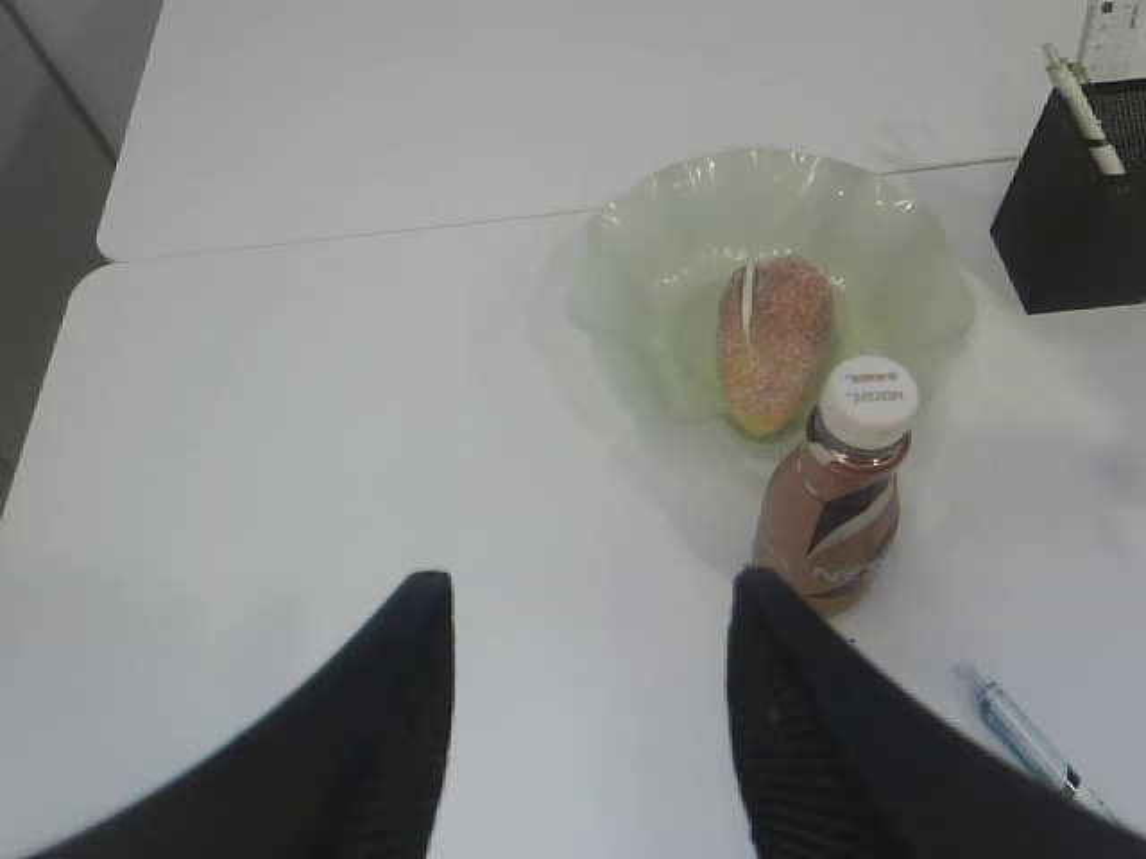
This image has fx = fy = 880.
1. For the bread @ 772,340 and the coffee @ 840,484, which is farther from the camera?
bread
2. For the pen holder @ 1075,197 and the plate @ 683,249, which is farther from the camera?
plate
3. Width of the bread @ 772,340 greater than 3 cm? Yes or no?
Yes.
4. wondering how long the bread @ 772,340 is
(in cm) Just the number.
9.9
